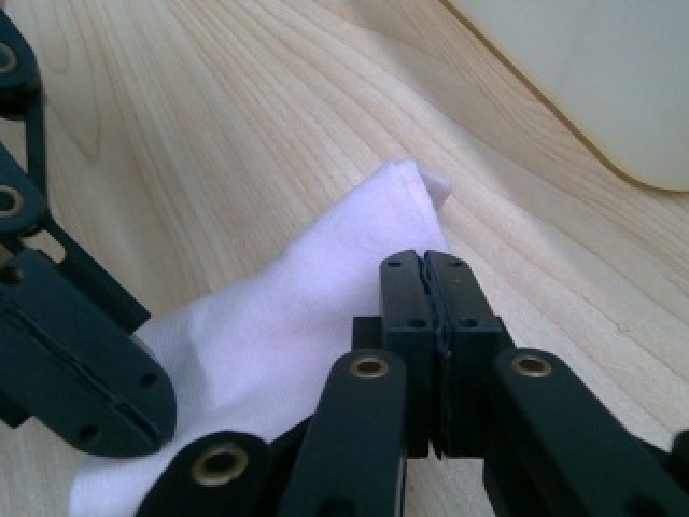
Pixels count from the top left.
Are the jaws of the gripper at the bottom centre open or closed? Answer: The jaws are closed, with their tips pressed together.
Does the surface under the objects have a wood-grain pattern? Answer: Yes, it has a wood grain.
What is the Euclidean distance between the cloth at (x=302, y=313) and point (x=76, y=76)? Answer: Approx. 0.147 m
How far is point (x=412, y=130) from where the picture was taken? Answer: Approx. 0.167 m
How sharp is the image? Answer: Slightly soft and grainy
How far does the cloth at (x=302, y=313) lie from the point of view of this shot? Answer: Approx. 0.098 m
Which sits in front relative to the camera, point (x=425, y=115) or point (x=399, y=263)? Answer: Point (x=399, y=263)
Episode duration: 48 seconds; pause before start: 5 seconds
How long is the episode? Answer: 48 seconds
